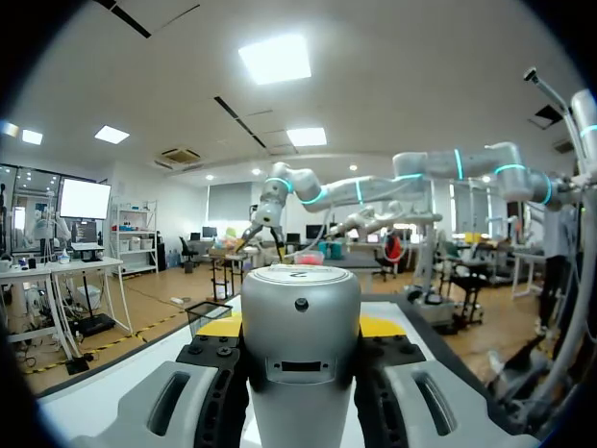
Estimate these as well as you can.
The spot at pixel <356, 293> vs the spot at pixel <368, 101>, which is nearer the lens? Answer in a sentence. Between the spot at pixel <356, 293> and the spot at pixel <368, 101>, the one closer to the camera is the spot at pixel <356, 293>.
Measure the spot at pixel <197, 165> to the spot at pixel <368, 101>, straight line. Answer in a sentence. The spot at pixel <368, 101> lies at a distance from the spot at pixel <197, 165> of about 13.1 ft.
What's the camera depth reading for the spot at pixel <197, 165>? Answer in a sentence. The range from the camera to the spot at pixel <197, 165> is 14.3 ft.
